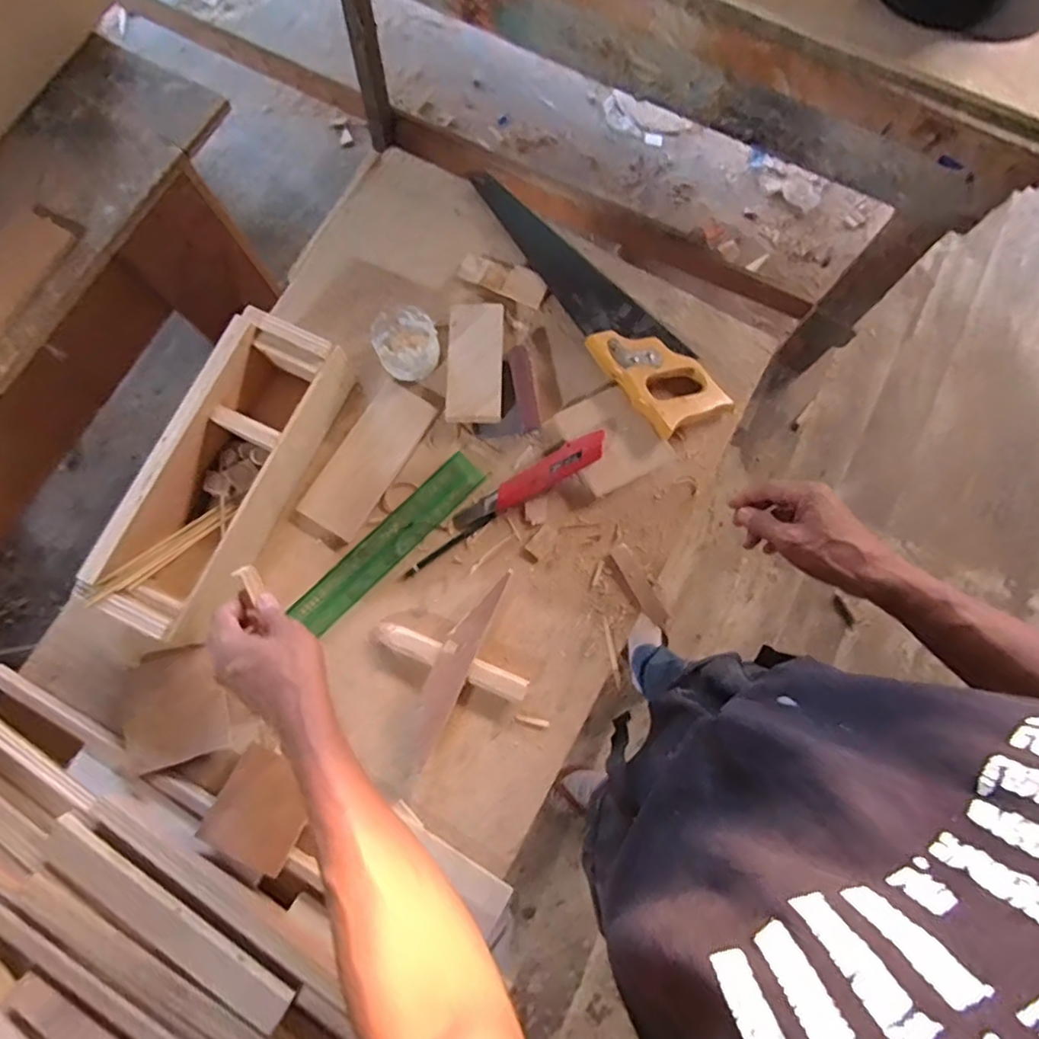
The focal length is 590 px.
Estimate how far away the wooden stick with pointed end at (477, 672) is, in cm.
57.1
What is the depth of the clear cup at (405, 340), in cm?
62.4
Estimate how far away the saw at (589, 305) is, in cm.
66.0
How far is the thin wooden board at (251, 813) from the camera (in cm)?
53.3
